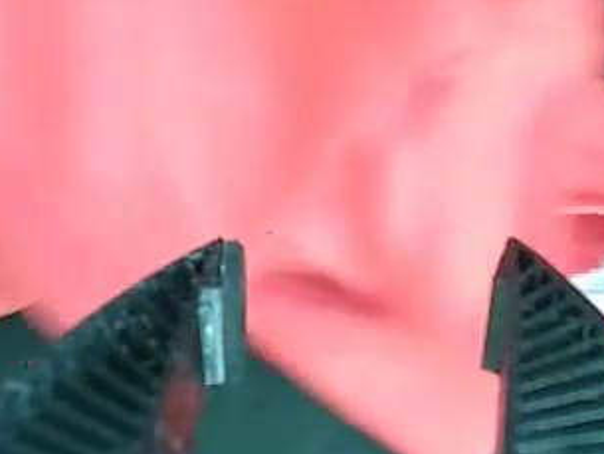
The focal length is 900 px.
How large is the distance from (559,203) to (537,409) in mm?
112

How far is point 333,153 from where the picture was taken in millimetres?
196

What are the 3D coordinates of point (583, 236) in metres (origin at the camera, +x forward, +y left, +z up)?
(0.208, -0.064, -0.002)

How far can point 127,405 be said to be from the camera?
0.331ft

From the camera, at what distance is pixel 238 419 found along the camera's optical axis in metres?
0.235

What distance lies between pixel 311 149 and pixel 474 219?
39 mm

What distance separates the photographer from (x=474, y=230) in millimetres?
201

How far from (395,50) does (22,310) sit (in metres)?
0.110

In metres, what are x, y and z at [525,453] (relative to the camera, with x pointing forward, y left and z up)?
(0.094, -0.022, -0.022)

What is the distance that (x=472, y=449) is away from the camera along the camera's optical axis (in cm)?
23.1

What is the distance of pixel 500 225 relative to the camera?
20.1 centimetres

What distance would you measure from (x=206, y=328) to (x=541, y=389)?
44 mm

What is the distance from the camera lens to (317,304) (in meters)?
0.214

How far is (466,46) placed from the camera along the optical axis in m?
0.188

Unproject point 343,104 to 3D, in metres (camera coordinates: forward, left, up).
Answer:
(0.193, -0.009, 0.026)

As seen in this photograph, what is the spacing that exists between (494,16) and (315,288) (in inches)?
2.89

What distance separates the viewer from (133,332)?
0.112m

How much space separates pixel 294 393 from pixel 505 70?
0.317 ft
